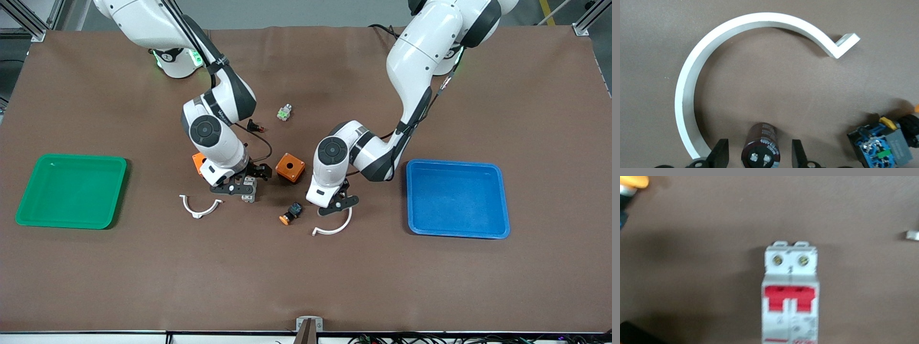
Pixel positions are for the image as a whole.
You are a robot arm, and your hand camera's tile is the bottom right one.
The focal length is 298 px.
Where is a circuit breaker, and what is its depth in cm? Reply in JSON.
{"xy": [790, 299], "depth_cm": 18.5}
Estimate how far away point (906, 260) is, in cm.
24.1
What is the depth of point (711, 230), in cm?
25.3
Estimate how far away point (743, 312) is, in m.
0.262
